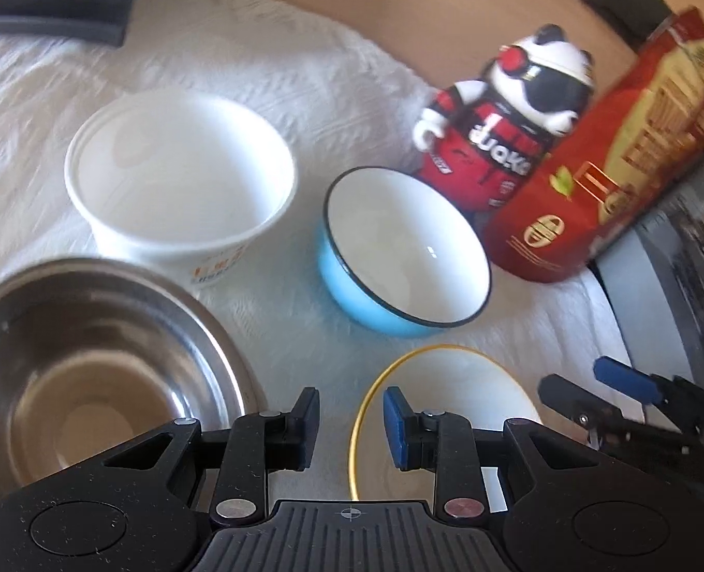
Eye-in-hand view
Q1. Which has the larger distance to the camera, the steel bowl located at (64, 375) or the white paper bowl located at (178, 178)?
A: the steel bowl
B: the white paper bowl
A1. B

Q2. Depth comparison between point (367, 567) and point (218, 381): which is farther?
A: point (367, 567)
B: point (218, 381)
A2. B

Q3. For this image, determine the depth of point (395, 63).
A: 673mm
B: 206mm
C: 114mm
D: 373mm
A3. D

Q4. Give me the depth of point (546, 325).
A: 408mm
B: 762mm
C: 219mm
A4. A

Q5. Given point (416, 26) and point (560, 328), return the one farther from the camera.
A: point (416, 26)
B: point (560, 328)
A5. B

Q6. Estimate the distance that separates the steel bowl located at (64, 375) and point (395, 63).
A: 279mm
B: 189mm
C: 412mm
A6. C

Q7. Range to point (318, 147)?
A: 664mm
B: 353mm
A7. B

Q8. Say how far point (560, 328) is from the white paper bowl located at (178, 178).
A: 433mm
B: 232mm
A8. A

